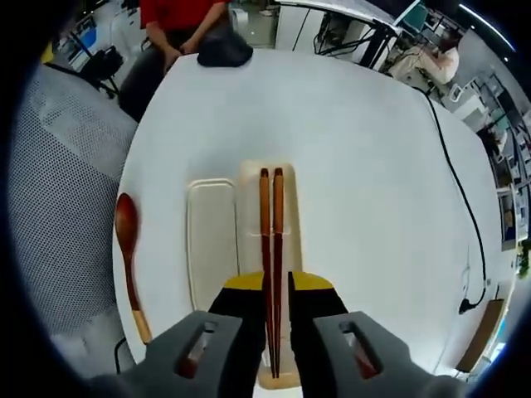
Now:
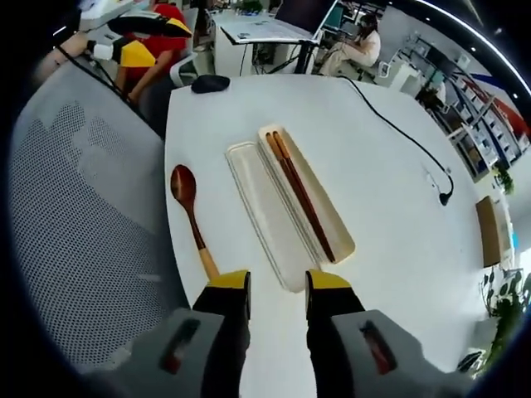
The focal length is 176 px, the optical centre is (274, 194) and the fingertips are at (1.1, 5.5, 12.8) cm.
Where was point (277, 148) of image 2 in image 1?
[269, 208]
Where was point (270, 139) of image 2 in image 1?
[264, 184]
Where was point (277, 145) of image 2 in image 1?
[272, 201]
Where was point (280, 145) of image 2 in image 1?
[276, 202]
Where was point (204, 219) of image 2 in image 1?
[143, 277]
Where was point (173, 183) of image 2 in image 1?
[117, 215]
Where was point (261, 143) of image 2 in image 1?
[242, 187]
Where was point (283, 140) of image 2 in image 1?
[284, 193]
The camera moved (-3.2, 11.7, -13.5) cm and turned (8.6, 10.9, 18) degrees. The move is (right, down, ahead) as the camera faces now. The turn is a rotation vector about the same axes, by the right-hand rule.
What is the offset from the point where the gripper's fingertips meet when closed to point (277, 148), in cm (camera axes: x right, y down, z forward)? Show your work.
Same point in image 1: (269, 208)
Lens distortion: small
With the camera's turn undone = (269, 208) rotated by (-8.6, -10.9, -18) degrees = (244, 242)
Parallax in y = 242 - 148 = 94 px
Pixels from centre = 242 - 194 = 48 px
Depth = (focal length · move down - pixels from centre · move ahead) / parallax = (176 · 11.7 - 48 · (-13.5)) / 94 = (2059.2 - (-648)) / 94 = 2707.2 / 94 = 28.8 cm
Right of the camera = (x - centre x) · depth / focal length = (277 - 274) · 28.8 / 176 = 0.5 cm
Down from the camera = (y - centre y) · depth / focal length = (148 - 194) · 28.8 / 176 = -7.5 cm
Offset = (right, down, depth) - fingertips = (0.5, -7.5, 28.8) - (1.1, 5.5, 12.8) = (-0.6, -13.0, 16.0) cm
Between the fingers? no
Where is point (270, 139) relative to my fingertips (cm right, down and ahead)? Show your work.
Same point in image 1: (264, 184)
Lens distortion: small
With the camera's turn undone = (264, 184) rotated by (-8.6, -10.9, -18) degrees = (231, 219)
Parallax in y = 219 - 139 = 80 px
Pixels from centre = 219 - 194 = 25 px
Depth = (focal length · move down - pixels from centre · move ahead) / parallax = (176 · 11.7 - 25 · (-13.5)) / 80 = (2059.2 - (-337.5)) / 80 = 2396.7 / 80 = 30.0 cm
Right of the camera ≈ -0.7 cm
Down from the camera ≈ -9.7 cm
Offset = (right, down, depth) - fingertips = (-0.7, -9.7, 30.0) - (1.1, 5.5, 12.8) = (-1.8, -15.2, 17.2) cm
Between the fingers? no
